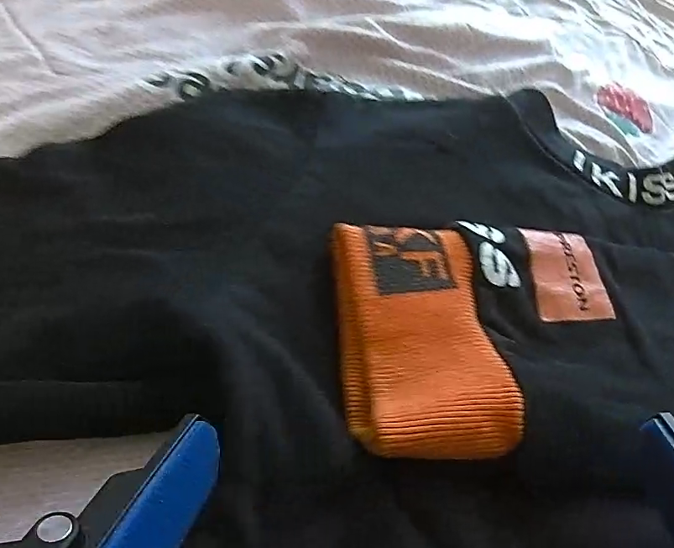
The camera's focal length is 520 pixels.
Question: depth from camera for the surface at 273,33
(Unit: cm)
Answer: 27.7 cm.

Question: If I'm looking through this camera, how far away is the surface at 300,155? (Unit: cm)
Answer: 21.6 cm.

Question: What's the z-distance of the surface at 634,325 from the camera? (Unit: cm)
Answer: 20.7 cm.

